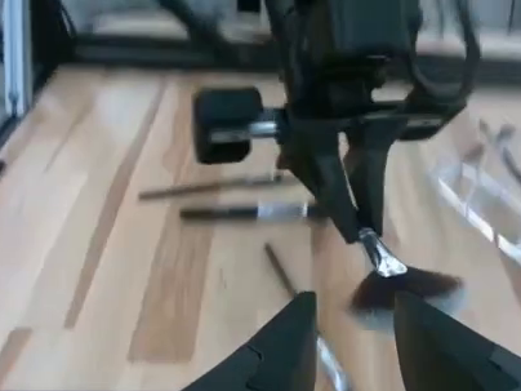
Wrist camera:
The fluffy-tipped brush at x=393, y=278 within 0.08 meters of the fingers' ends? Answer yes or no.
No.

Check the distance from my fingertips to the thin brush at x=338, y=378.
0.207 meters.

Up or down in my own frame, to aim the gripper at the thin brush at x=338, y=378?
Down.

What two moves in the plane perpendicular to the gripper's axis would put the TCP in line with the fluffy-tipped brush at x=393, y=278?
0.029 meters right; 0.039 meters down.

